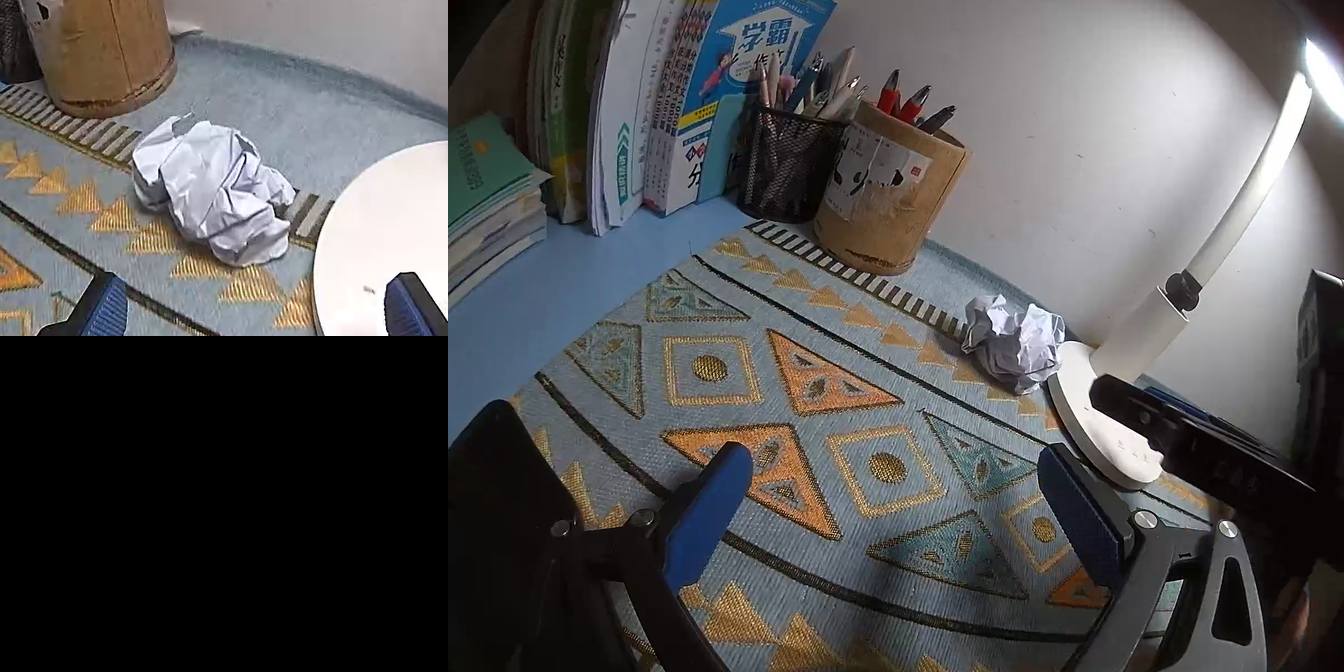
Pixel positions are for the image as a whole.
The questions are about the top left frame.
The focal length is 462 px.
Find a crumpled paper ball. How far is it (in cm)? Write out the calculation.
Pixel: (212, 195)
Opposite edges: (183, 236), (254, 142)
Size in pixels = √((254 − 183)² + (236 − 142)²) = 118 px
Physical size ≈ 4.9 cm
Distance = focal length × physical size ÷ size in pixels = 462 × 4.9 ÷ 118 = 19.2 cm
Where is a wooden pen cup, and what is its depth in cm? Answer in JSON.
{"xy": [97, 12], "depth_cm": 23.6}
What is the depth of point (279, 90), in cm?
28.5
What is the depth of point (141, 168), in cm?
19.7
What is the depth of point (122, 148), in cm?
26.5
